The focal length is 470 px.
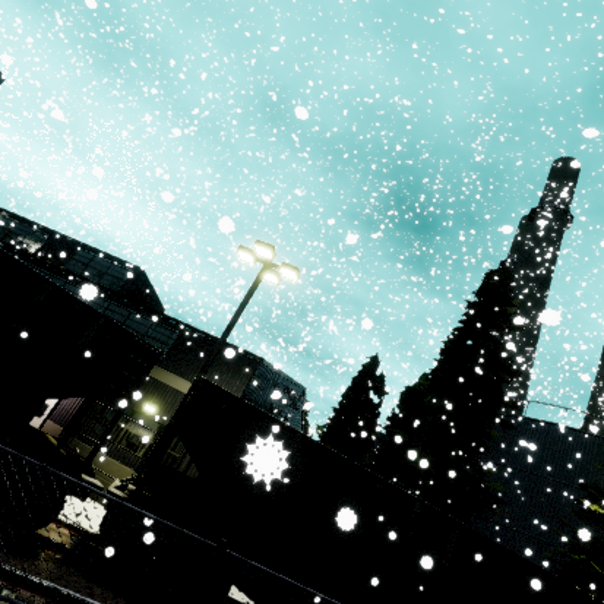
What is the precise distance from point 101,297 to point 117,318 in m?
1.42

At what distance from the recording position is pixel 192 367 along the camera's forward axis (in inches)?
804

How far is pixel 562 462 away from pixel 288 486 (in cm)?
2064

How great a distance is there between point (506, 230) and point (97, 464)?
17876mm

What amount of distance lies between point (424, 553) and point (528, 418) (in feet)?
62.2

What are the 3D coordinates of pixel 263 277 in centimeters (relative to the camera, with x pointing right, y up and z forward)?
(-148, 96, 1817)

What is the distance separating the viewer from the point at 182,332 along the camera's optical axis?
69.6 feet

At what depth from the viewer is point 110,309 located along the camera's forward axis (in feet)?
72.7

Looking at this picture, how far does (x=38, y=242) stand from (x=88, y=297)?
2852 cm

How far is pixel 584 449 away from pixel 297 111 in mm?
28676

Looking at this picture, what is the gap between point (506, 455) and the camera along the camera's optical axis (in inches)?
1057

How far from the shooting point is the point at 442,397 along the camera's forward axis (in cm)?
2463

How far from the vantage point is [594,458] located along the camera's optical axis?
2456cm

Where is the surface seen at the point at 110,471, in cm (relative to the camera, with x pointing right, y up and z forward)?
(-753, -667, 1869)

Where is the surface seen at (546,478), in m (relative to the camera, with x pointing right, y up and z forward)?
(13.09, -9.50, 24.96)

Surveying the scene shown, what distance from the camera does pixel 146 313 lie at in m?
21.8

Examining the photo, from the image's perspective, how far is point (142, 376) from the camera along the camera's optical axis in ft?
33.6

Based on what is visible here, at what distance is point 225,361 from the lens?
67.0ft
